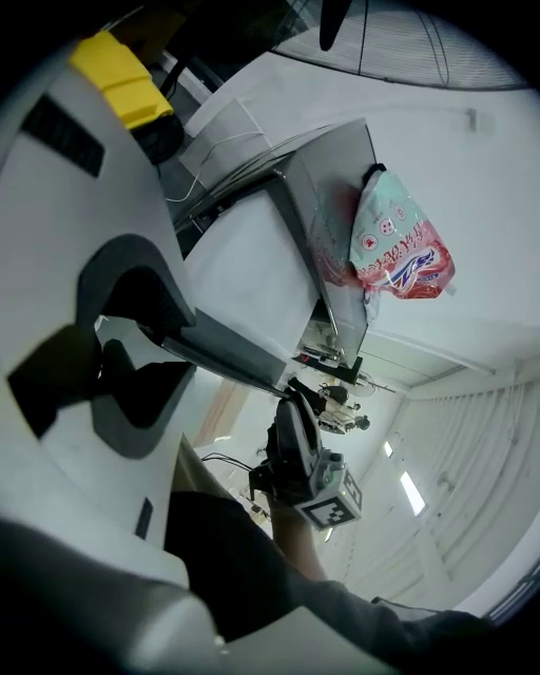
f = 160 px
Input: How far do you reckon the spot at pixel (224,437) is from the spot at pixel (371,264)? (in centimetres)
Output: 211.2 cm
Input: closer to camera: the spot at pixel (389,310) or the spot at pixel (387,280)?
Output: the spot at pixel (387,280)
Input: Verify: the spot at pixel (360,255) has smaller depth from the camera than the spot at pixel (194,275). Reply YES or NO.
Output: NO
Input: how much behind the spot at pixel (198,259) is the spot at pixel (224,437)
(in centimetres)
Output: 159.7 cm
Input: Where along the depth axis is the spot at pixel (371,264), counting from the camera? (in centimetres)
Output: 20.9 cm
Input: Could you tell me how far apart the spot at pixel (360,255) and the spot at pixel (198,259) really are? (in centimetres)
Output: 22.0 cm
